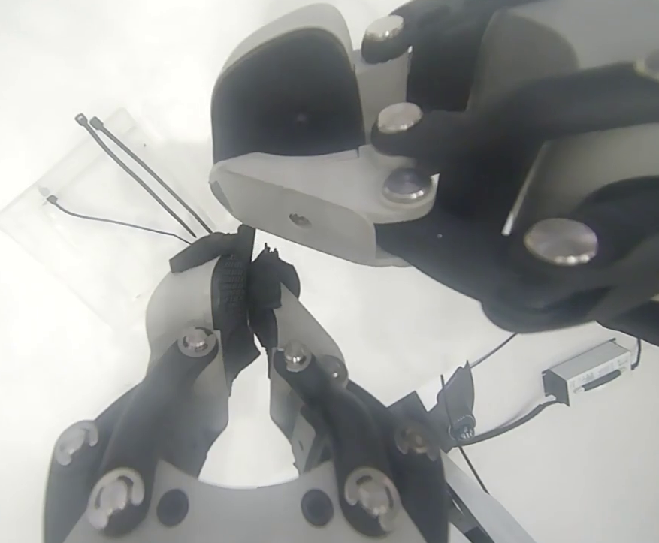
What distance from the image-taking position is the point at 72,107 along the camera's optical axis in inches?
6.71

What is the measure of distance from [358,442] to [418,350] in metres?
0.258

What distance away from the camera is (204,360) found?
0.274 ft

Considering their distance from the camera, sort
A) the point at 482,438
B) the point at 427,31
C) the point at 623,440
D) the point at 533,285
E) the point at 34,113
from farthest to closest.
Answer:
the point at 623,440
the point at 482,438
the point at 34,113
the point at 427,31
the point at 533,285

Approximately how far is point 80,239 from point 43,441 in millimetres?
173

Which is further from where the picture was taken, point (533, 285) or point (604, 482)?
point (604, 482)

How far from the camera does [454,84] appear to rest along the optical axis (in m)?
0.096

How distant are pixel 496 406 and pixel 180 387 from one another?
1.387m

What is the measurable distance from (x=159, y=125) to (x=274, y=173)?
0.161m

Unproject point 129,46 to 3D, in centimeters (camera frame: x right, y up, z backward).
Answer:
(-11.7, 13.2, -17.3)

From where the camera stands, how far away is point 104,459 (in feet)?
0.186

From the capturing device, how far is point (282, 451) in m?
0.305

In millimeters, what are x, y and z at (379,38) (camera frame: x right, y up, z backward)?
(11, 60, -91)

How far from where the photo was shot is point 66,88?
16.7 cm

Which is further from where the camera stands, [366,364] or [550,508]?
[550,508]

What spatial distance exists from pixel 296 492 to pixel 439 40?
10.8cm

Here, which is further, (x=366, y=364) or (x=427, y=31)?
(x=366, y=364)

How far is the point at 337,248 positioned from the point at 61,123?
8.00 inches

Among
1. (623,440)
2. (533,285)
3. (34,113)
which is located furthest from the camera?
(623,440)

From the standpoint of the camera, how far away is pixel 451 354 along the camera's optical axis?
331mm

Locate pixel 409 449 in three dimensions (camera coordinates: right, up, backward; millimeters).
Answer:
(15, -37, -76)

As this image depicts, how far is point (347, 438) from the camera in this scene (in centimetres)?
7.0

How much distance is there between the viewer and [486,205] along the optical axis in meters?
0.066
